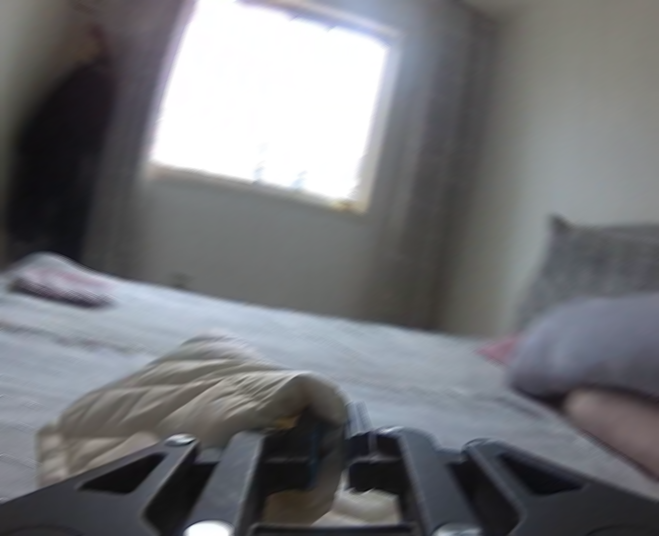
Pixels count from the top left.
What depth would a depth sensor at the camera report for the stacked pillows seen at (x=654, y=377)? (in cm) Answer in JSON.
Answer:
{"value_cm": 64}
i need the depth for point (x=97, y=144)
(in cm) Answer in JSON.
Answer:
{"value_cm": 199}
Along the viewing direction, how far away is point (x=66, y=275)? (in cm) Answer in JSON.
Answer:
{"value_cm": 110}
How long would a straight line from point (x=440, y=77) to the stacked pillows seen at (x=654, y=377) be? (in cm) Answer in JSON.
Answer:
{"value_cm": 241}
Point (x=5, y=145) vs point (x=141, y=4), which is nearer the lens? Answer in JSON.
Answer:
{"value": "point (x=5, y=145)"}
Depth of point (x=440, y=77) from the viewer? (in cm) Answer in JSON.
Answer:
{"value_cm": 253}
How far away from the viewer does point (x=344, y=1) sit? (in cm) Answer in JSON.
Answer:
{"value_cm": 247}
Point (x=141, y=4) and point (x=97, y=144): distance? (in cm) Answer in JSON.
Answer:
{"value_cm": 98}
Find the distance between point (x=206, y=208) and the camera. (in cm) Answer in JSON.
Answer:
{"value_cm": 238}
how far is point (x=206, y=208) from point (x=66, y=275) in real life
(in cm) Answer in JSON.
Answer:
{"value_cm": 133}
